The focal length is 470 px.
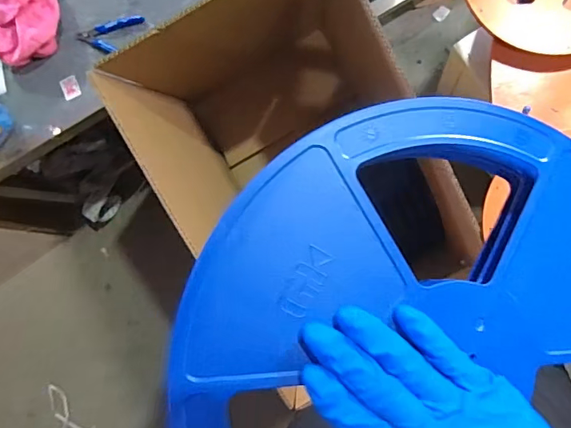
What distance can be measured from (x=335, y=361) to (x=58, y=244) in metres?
1.332

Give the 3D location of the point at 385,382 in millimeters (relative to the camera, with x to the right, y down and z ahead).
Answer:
(56, 91, 253)

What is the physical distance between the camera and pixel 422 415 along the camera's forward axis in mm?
247

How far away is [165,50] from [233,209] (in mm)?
499

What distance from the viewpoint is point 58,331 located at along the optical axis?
1.480 meters

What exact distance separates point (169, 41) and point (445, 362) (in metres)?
0.579

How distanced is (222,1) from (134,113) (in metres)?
0.206

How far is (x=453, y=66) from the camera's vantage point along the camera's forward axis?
856mm

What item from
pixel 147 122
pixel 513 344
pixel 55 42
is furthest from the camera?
pixel 55 42

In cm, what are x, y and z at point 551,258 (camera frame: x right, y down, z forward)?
(17.4, 2.8, 28.4)

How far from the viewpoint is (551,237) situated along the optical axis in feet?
0.936

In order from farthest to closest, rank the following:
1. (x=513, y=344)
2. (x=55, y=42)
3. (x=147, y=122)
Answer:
1. (x=55, y=42)
2. (x=147, y=122)
3. (x=513, y=344)

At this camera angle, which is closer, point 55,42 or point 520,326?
point 520,326

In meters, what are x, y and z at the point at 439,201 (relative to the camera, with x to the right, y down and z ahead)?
(0.287, -0.025, 0.827)

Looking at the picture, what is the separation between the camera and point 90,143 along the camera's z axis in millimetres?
1047

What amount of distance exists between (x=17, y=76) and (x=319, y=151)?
839mm

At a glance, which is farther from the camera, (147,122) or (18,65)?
(18,65)

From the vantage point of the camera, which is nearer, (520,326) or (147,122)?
(520,326)

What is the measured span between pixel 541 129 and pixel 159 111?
655 mm

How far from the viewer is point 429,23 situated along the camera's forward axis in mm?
1194

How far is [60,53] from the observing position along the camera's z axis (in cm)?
89.9

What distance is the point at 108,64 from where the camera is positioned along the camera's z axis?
2.143ft

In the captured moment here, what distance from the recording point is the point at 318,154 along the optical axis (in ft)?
0.908
